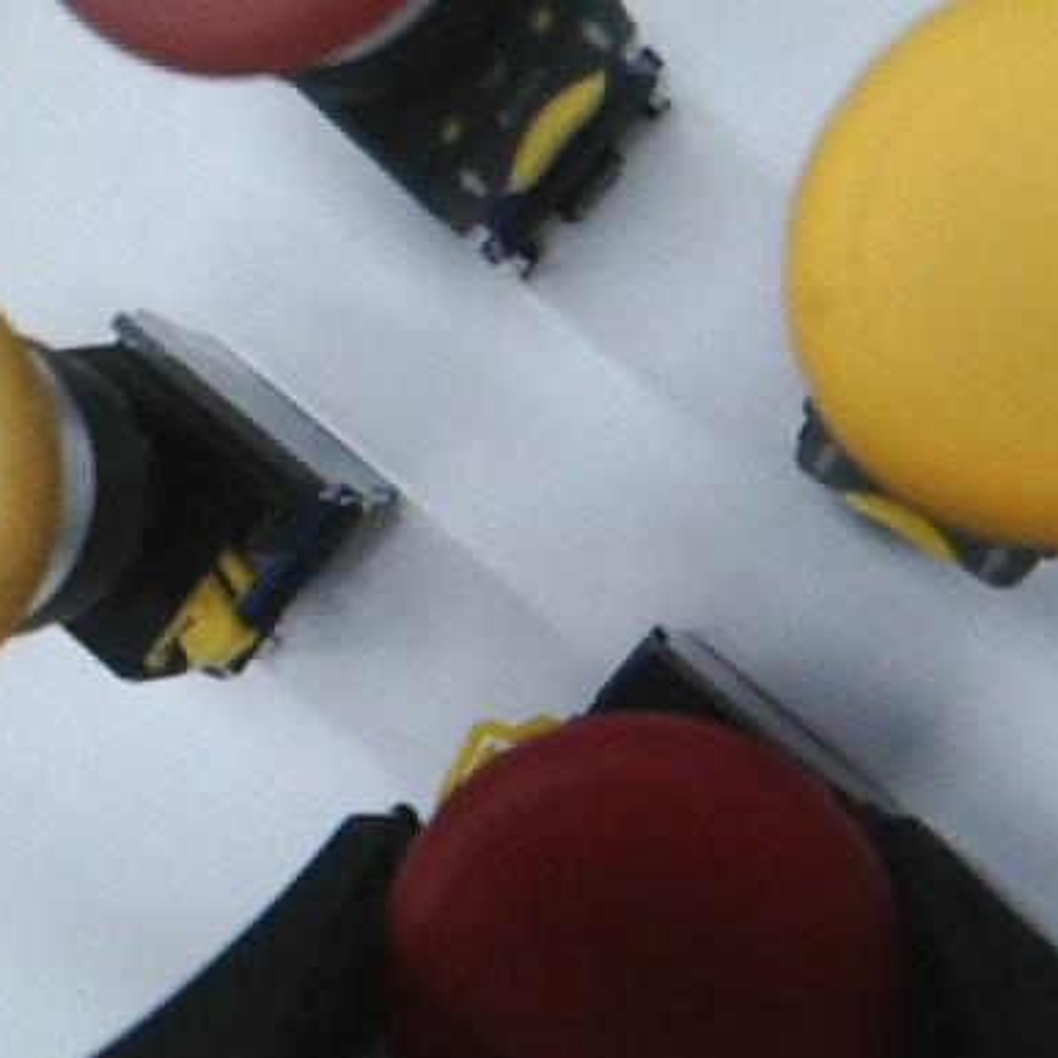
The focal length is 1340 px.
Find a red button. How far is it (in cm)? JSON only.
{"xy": [647, 963], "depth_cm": 9.6}
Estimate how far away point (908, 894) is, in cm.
10.9
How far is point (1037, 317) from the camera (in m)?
0.087
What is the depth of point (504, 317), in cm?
17.2
